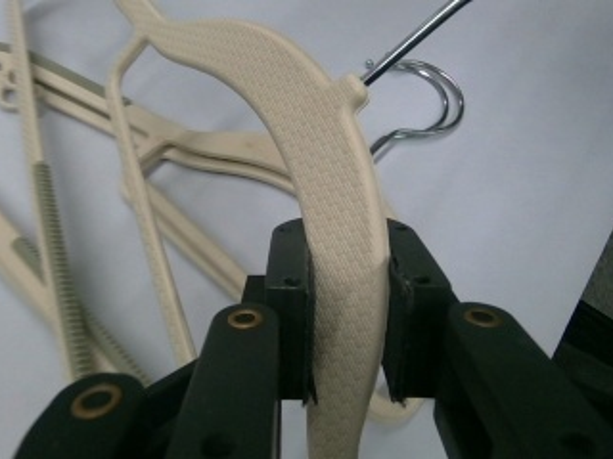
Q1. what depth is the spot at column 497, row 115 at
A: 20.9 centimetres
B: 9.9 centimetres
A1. A

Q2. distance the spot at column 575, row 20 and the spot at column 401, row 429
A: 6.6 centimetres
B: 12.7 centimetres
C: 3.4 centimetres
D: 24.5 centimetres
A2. D

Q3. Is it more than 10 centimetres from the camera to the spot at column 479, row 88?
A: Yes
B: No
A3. A

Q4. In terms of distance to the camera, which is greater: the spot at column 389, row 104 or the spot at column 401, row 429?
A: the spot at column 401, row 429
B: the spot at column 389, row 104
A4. B

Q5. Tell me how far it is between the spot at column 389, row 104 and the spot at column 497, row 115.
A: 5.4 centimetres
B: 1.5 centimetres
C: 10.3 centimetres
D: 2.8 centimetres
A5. A

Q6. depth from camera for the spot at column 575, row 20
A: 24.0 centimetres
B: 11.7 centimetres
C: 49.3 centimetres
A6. A

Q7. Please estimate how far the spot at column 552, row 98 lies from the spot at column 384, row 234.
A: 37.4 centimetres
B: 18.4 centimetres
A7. B

